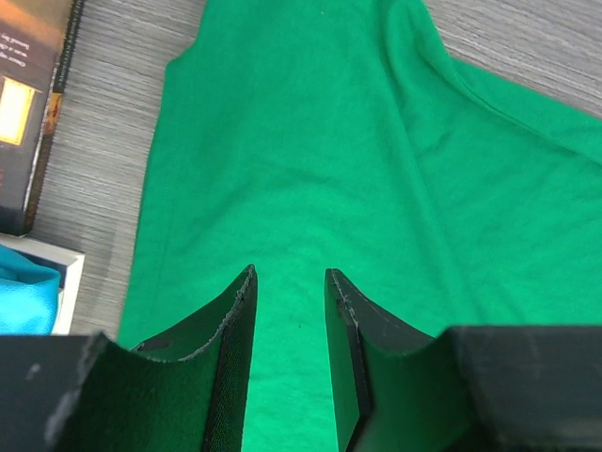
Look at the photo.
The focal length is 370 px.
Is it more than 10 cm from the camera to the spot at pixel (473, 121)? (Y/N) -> Y
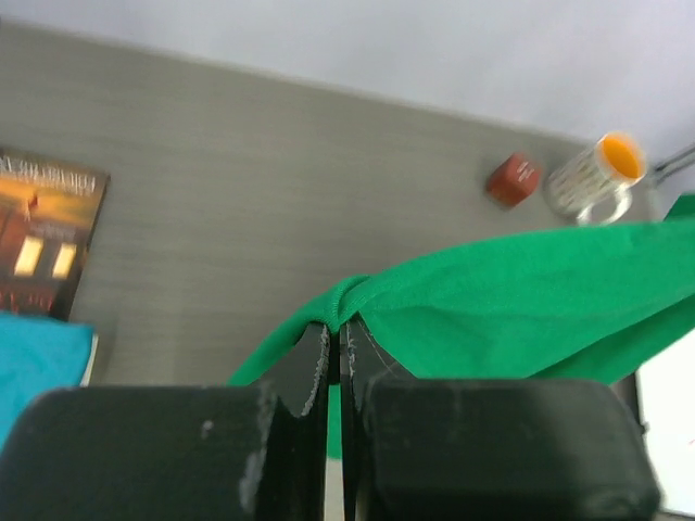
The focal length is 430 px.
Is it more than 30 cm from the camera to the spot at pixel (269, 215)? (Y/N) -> Y
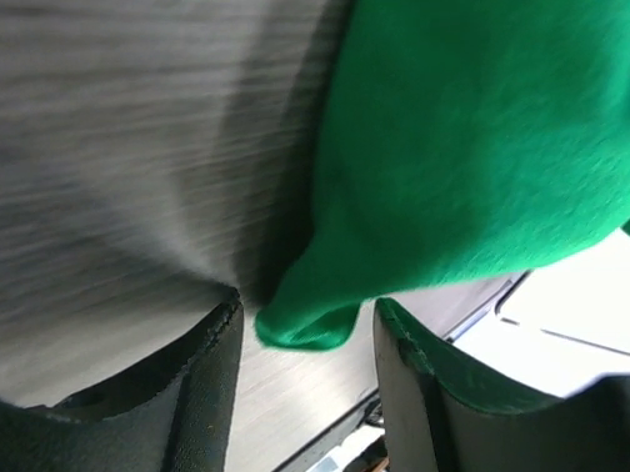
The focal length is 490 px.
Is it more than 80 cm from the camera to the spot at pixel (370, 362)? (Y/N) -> N
